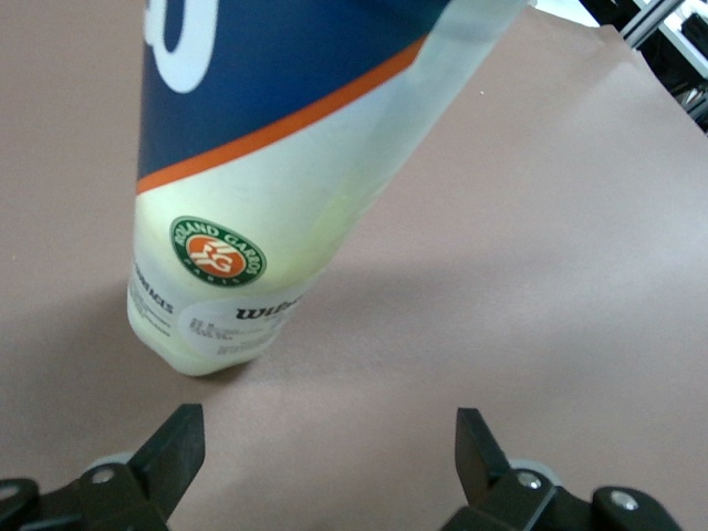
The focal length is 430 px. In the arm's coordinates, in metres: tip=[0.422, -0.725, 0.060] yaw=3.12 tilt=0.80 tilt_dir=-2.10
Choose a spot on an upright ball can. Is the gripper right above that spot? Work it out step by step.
Upright ball can: pixel (266, 166)
Spot straight below the gripper: (279, 461)
Gap right in the picture ≈ -0.055 m
Gap up in the picture ≈ 0.031 m
Picture right, in the arm's axes = (cos(yaw), sin(yaw)) = (cos(3.12), sin(3.12)) = (-1.000, 0.022)
Picture up, in the arm's axes = (-sin(yaw), cos(yaw)) = (-0.022, -1.000)
Move = gap right × picture right + gap up × picture up = -0.055 × (-1.000, 0.022) + 0.031 × (-0.022, -1.000) = (0.054, -0.032) m
New position = tip + move = (0.422, -0.725) + (0.054, -0.032) = (0.476, -0.757) m
Distance to move = √(0.054² + (-0.032)²) = 0.063 m
Lined up (within 0.02 m)? 0.063 ≥ 0.02, so no
